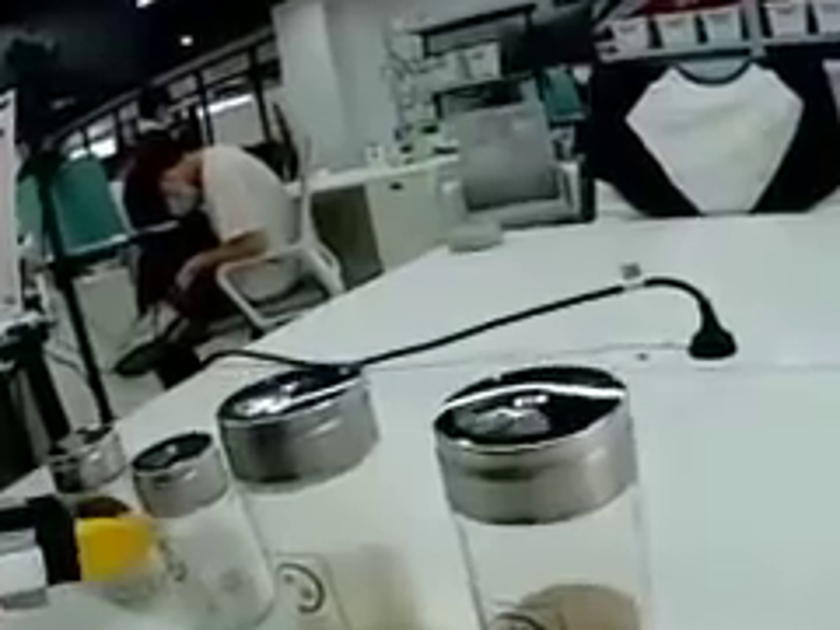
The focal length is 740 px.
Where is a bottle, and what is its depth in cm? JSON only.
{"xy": [537, 446], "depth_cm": 17.6}
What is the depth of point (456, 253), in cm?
110.5
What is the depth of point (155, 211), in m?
2.089
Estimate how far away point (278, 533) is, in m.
0.236
